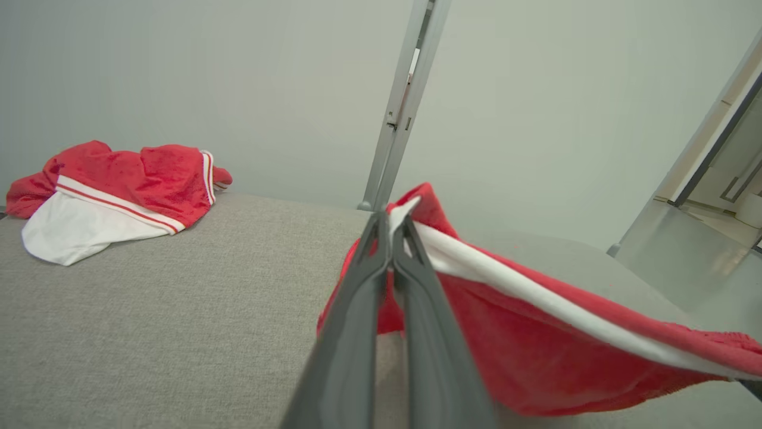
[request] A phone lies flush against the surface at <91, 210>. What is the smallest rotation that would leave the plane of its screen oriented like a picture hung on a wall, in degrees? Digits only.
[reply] 78
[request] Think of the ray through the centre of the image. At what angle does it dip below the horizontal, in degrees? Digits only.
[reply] 29
